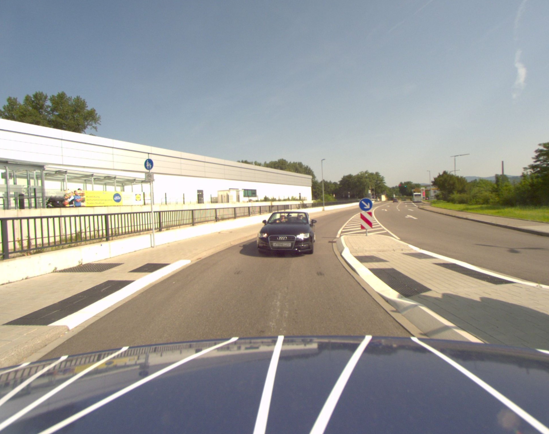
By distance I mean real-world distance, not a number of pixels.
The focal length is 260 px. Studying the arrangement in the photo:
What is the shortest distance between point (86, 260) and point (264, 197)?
4383 centimetres

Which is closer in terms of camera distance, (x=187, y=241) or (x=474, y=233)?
(x=187, y=241)

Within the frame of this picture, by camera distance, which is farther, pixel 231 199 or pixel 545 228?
pixel 231 199

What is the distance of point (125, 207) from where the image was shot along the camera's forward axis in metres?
19.6

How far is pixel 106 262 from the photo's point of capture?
7.67 metres

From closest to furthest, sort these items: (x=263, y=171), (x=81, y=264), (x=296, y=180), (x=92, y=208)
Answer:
(x=81, y=264)
(x=92, y=208)
(x=263, y=171)
(x=296, y=180)

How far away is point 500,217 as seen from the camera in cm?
1983

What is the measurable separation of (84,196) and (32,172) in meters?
4.23

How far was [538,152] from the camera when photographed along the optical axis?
24805mm

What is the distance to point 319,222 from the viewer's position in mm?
23488

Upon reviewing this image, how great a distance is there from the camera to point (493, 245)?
1033 centimetres

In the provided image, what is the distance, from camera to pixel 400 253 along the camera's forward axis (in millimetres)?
8510

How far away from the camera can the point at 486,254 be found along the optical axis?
8.64 meters

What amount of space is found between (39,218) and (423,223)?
24949 millimetres

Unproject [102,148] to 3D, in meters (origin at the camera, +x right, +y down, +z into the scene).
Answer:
(-16.63, -6.63, 25.29)

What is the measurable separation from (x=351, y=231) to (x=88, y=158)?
2436cm

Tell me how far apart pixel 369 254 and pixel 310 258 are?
1900 millimetres

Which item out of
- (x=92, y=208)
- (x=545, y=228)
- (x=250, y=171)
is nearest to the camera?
(x=545, y=228)

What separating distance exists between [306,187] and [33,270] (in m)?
64.6

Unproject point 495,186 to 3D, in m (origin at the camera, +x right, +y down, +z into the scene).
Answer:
(33.45, -4.63, 38.15)

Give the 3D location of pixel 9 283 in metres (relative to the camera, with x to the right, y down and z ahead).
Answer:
(-5.39, 1.33, 5.47)

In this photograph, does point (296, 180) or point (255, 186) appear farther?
point (296, 180)

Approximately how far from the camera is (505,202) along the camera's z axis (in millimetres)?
29106
